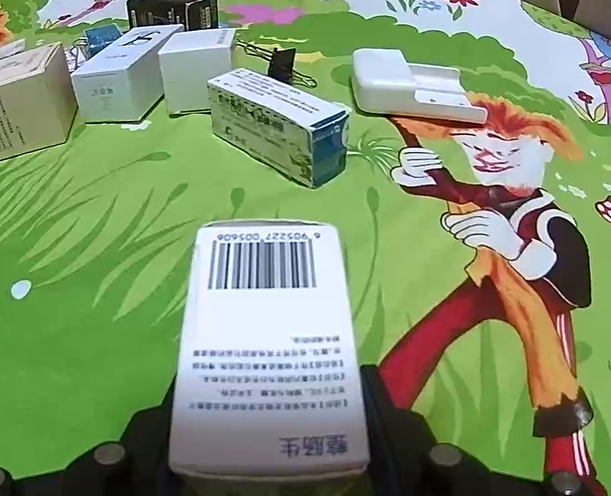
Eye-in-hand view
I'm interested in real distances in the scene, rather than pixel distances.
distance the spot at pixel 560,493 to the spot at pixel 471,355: 7.4 centimetres
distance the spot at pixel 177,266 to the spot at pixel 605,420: 17.5 centimetres
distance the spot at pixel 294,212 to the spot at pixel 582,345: 13.4 centimetres
